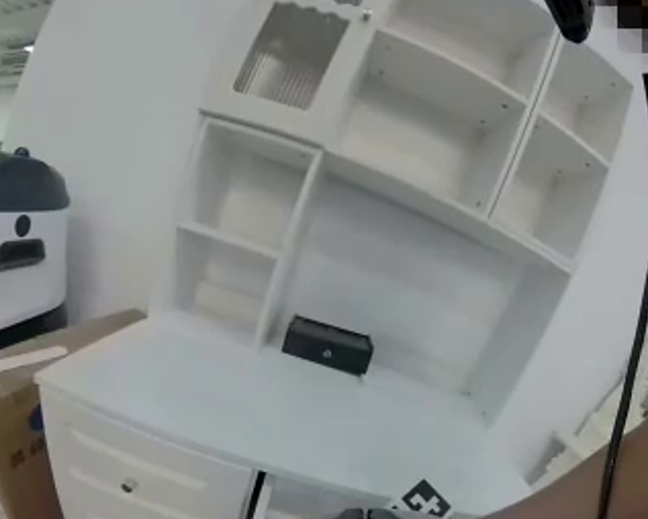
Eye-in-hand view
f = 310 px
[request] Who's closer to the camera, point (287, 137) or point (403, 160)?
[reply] Point (287, 137)
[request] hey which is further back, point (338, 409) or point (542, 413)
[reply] Point (542, 413)
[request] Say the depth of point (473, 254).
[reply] 87.6 cm
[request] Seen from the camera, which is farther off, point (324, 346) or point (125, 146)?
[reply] Point (125, 146)
